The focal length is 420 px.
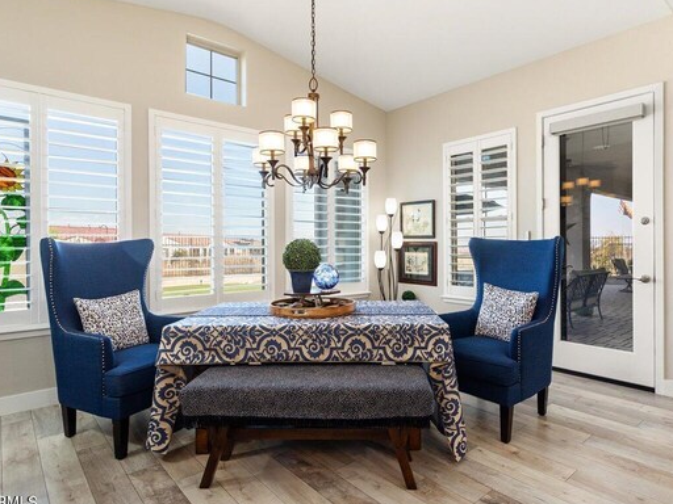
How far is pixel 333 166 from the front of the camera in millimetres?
4955

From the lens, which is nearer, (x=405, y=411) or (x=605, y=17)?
(x=405, y=411)

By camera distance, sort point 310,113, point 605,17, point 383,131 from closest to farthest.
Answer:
point 310,113
point 605,17
point 383,131

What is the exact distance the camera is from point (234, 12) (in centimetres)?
385

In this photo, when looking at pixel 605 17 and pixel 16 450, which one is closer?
pixel 16 450

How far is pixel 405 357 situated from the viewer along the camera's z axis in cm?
230

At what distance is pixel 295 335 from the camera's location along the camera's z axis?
2.35m

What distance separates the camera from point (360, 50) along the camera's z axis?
416 cm

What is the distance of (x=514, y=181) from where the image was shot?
4.02 meters

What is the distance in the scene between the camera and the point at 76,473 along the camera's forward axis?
235cm

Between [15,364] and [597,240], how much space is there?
476 centimetres

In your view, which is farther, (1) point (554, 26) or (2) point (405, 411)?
(1) point (554, 26)

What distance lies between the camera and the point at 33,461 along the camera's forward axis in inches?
98.8

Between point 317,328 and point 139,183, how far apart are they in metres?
2.34

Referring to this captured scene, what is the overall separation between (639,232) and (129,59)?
4.50 meters

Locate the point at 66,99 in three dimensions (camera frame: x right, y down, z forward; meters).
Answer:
(-2.11, -1.20, 3.41)

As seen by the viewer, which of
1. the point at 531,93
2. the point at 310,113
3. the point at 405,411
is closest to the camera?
the point at 405,411

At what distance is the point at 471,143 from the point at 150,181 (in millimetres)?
3213

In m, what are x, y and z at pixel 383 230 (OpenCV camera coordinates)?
(0.57, -0.26, 4.95)

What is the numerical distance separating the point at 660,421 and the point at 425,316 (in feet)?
5.86

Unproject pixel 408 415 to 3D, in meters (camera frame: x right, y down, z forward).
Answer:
(0.35, 0.79, 2.01)

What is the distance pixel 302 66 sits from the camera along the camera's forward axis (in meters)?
4.70

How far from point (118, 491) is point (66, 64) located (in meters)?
3.13
